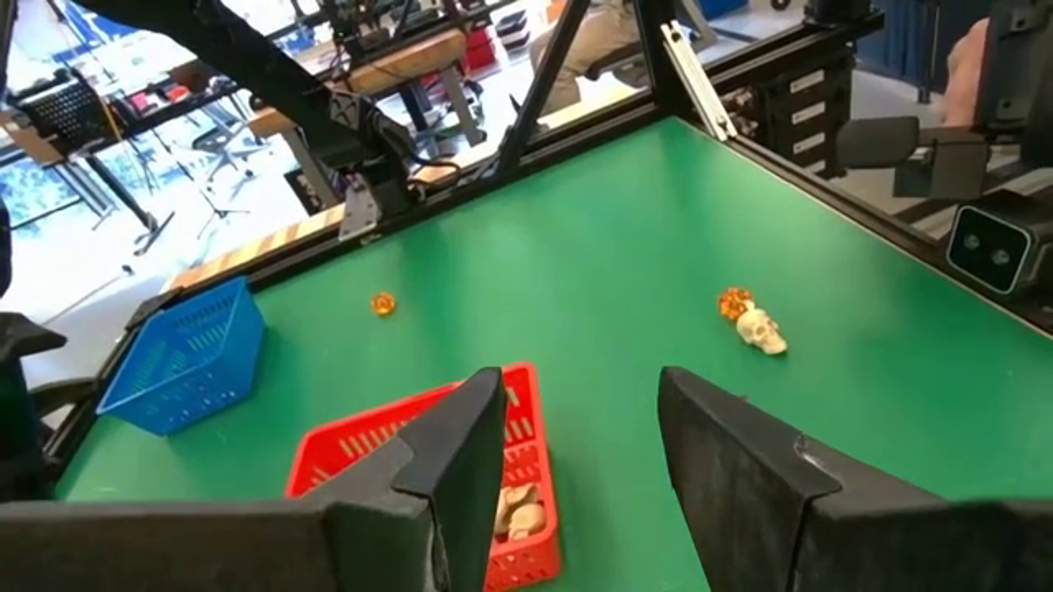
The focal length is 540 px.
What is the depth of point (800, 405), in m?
0.29
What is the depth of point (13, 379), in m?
0.27
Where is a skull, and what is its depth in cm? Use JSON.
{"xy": [759, 329], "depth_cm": 33.0}
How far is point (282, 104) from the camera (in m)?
0.52
